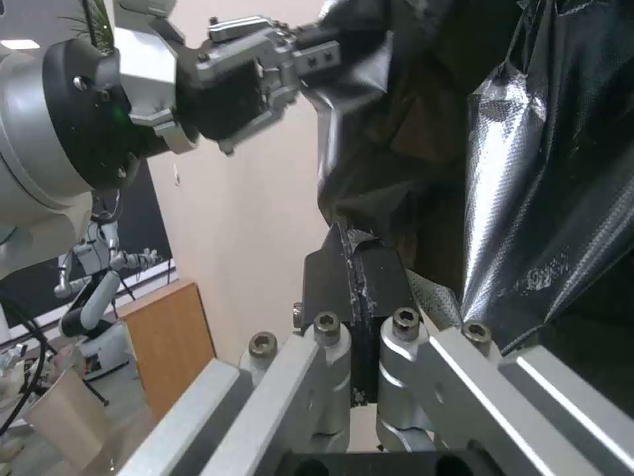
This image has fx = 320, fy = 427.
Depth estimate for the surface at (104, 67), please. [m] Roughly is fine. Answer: 0.25
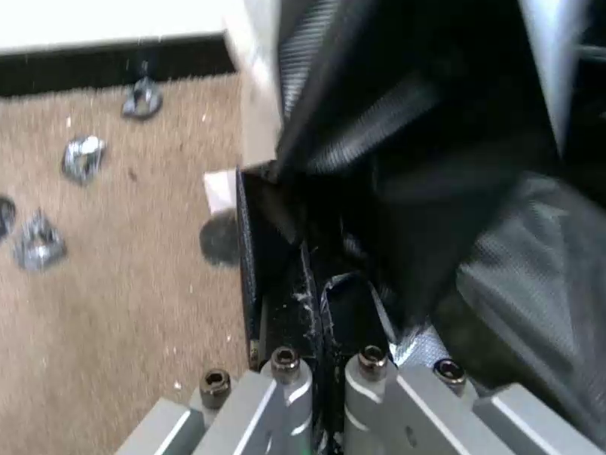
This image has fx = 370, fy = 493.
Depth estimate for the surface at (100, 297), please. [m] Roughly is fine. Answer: 0.38
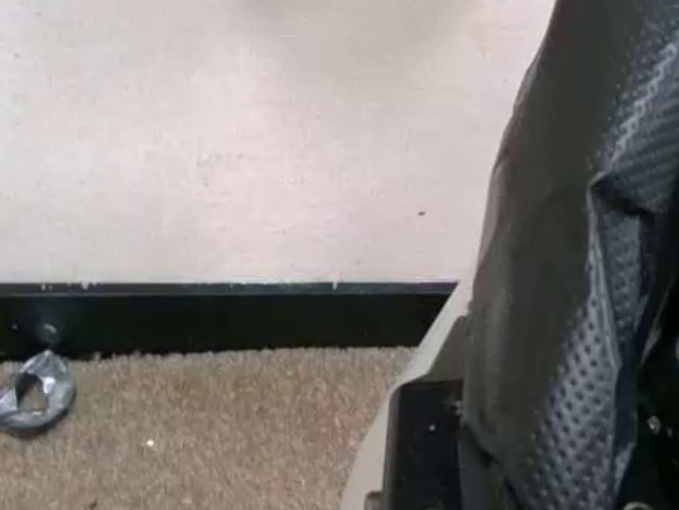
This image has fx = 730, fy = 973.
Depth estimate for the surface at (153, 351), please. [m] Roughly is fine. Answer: 0.63
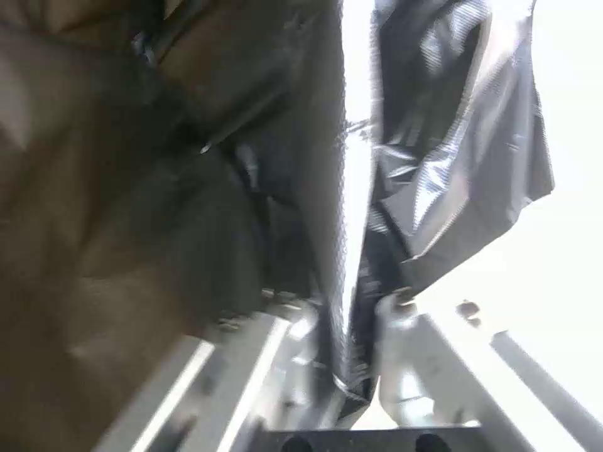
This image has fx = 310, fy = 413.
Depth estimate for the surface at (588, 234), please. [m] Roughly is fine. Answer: 0.23
